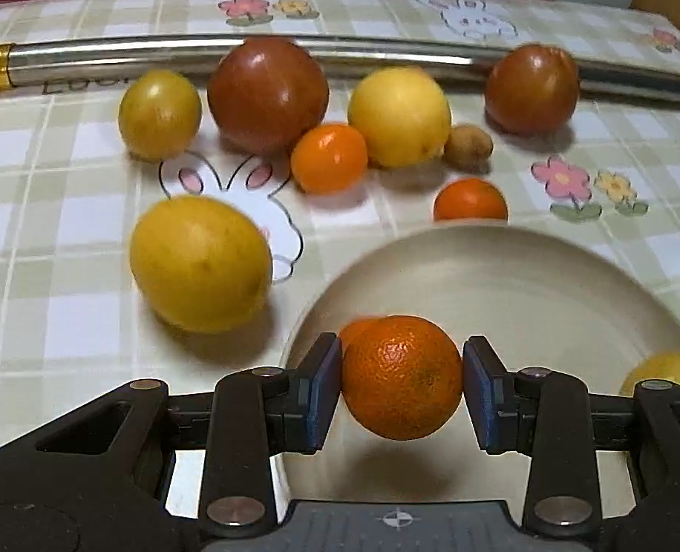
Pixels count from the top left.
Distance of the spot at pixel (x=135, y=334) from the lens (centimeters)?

21.6

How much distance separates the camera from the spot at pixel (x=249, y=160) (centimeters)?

28.4

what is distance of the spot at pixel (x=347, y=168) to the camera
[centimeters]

26.1

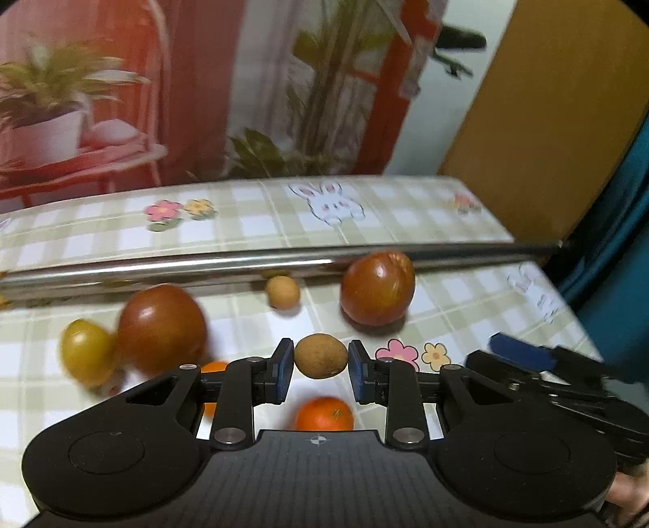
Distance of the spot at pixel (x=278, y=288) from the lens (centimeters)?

22.8

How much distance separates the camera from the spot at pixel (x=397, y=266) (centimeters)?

22.4

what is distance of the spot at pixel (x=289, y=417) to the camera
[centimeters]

18.4

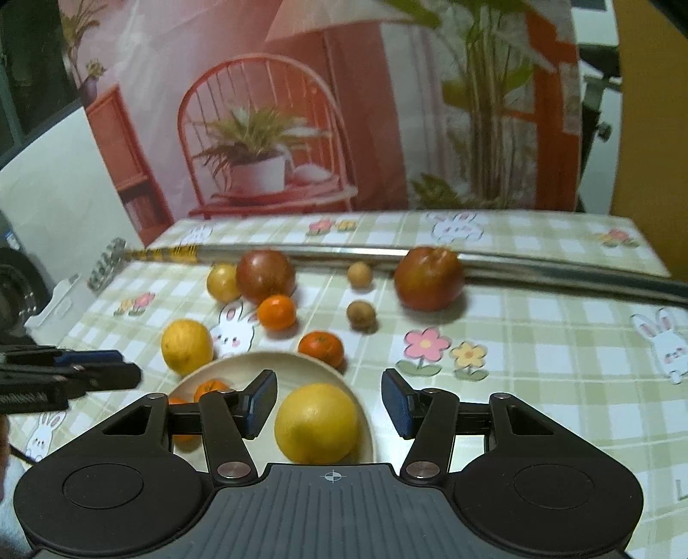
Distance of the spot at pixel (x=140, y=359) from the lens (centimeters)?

35.5

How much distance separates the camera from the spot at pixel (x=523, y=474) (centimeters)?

4.9

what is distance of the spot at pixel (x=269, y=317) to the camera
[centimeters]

32.4

